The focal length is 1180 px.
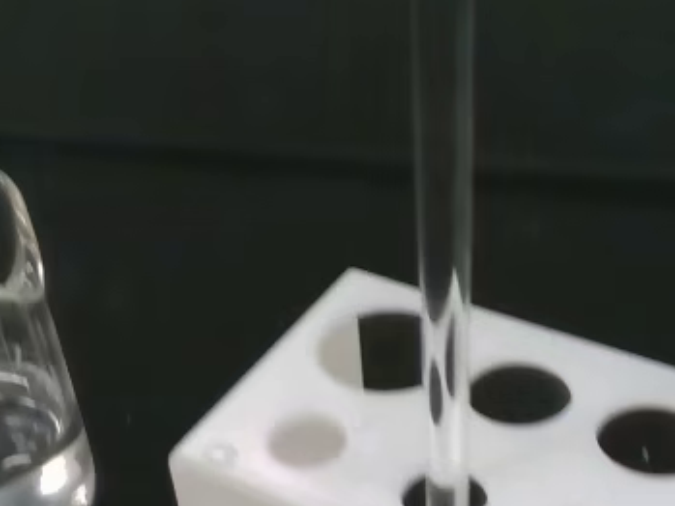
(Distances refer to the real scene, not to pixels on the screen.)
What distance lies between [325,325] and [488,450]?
0.053 metres

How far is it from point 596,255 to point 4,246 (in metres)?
0.212

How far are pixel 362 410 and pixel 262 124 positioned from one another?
298 millimetres

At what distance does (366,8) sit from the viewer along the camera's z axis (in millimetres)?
610

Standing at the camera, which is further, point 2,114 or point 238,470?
point 2,114

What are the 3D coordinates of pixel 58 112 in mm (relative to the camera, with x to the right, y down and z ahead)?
(-127, -64, 545)

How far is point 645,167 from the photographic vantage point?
47.0 centimetres

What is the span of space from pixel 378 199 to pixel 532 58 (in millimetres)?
131

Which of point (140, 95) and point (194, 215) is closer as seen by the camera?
point (194, 215)

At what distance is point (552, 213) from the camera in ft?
1.471

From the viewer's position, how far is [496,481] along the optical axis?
0.728 feet

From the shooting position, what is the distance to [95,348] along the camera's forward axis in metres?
0.403

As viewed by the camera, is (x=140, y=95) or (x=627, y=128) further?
(x=140, y=95)

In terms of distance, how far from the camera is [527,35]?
57.1 centimetres

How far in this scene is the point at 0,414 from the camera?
0.998 feet

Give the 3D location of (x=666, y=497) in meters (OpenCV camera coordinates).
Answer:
(0.060, 0.045, 0.215)

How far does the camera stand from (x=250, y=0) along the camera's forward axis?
630 millimetres

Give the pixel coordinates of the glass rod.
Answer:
(441,240)
